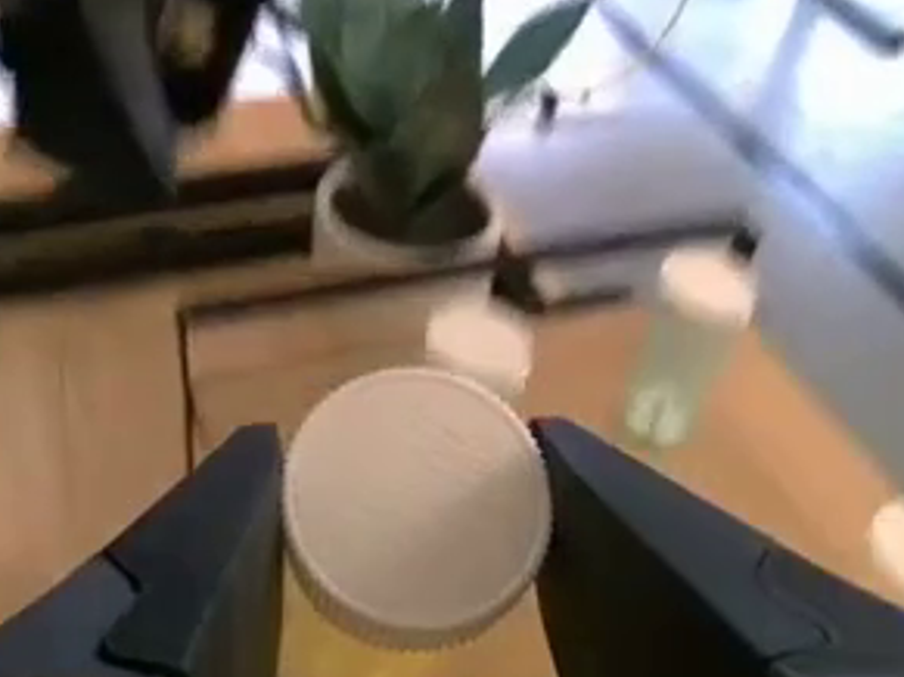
Would a coin placed midway between the white cap seen at (414, 492) and the bottle seen at (706, 305) be on the left of the bottle seen at (706, 305) in the photo? -> yes
Does the right half of the photo contain more or less of the bottle seen at (706, 305) than the left half? -> more
If this scene were split into depth-ordered layers for compositing, would the layer for the bottle seen at (706, 305) sit above the layer for the white cap seen at (414, 492)? -> no
If this were one lens of a stereo pair, which would show the larger disparity between left and right images: the bottle seen at (706, 305) or the white cap seen at (414, 492)? -> the white cap
